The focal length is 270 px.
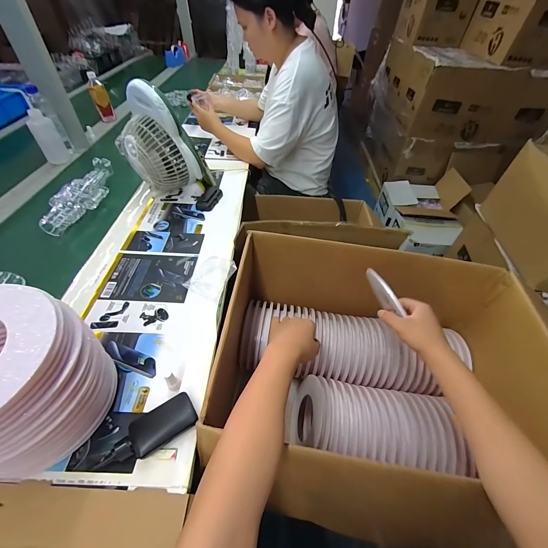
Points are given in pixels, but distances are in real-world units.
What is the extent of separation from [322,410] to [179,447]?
0.32 meters

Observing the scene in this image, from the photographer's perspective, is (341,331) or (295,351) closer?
(295,351)

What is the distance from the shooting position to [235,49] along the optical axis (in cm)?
183.3

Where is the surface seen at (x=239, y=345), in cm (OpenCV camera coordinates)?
(-8.8, 18.3, 70.1)

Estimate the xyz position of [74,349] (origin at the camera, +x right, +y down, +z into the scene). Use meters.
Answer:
(-0.244, 0.092, 0.332)

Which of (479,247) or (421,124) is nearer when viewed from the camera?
(479,247)

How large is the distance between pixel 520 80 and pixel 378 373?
2124 mm

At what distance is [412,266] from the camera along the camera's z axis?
76.2 centimetres

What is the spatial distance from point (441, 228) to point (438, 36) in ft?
4.67

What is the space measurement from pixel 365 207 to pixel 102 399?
3.422 feet

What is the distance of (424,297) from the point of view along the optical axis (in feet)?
2.56

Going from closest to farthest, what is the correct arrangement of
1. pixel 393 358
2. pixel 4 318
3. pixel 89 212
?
pixel 4 318 → pixel 393 358 → pixel 89 212

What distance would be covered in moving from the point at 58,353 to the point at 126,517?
23.3cm

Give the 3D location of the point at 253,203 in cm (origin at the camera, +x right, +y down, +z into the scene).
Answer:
(-9.0, -30.4, 117.1)

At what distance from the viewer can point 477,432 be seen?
35.3 centimetres

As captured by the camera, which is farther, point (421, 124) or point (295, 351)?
point (421, 124)

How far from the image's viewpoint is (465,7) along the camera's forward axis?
1.79 m

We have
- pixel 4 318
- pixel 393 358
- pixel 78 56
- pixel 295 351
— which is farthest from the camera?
pixel 78 56

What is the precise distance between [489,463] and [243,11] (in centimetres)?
121.5

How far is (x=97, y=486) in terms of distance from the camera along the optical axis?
0.37 meters

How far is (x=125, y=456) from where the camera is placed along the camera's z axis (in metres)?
0.38

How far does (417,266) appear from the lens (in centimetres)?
75.5

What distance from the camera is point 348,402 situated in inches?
23.78
